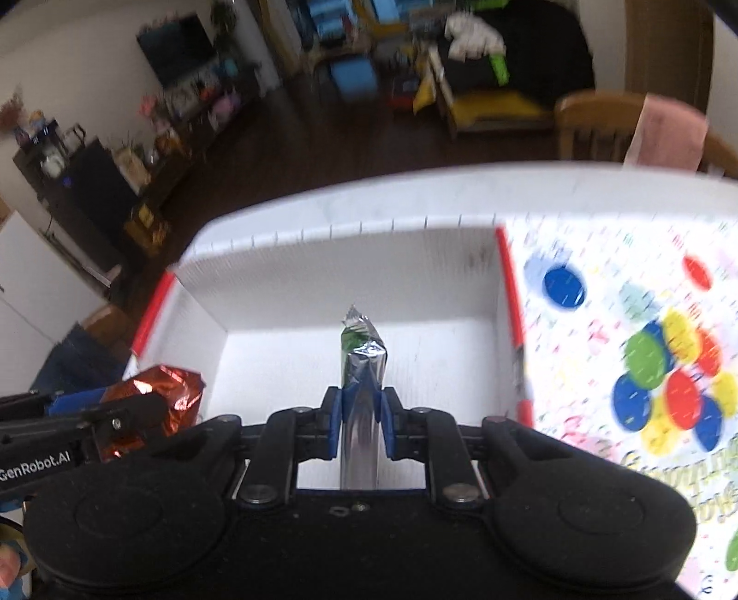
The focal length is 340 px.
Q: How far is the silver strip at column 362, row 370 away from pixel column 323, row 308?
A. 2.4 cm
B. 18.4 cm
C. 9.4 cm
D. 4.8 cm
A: B
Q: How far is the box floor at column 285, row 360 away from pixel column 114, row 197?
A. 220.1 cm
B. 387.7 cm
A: A
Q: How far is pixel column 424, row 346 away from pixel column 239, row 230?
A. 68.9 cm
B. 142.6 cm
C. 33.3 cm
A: C
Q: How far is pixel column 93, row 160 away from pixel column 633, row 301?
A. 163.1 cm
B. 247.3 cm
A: B
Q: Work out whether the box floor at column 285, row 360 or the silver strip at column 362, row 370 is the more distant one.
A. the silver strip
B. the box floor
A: B
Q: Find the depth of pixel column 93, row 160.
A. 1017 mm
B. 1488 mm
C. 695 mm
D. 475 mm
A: B
